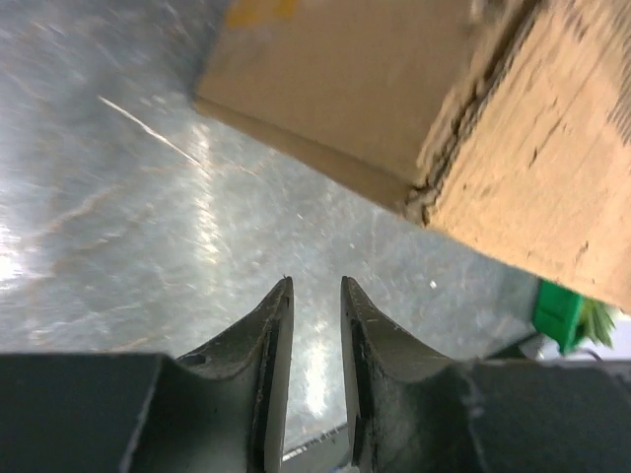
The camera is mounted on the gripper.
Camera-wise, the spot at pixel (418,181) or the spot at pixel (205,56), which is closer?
The spot at pixel (418,181)
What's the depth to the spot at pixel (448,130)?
Approx. 85 mm
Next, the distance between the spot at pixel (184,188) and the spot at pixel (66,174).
Approx. 61 mm
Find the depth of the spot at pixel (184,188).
Approx. 233 mm
